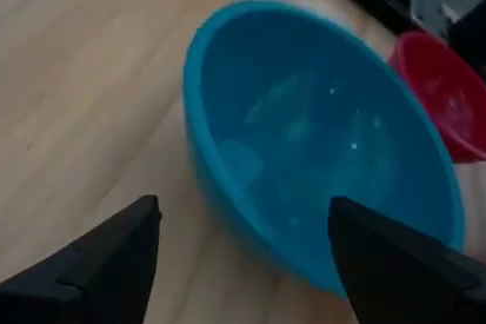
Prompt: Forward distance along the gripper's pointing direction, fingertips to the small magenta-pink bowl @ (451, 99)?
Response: 21.3 cm

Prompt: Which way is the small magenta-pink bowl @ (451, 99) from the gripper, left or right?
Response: right

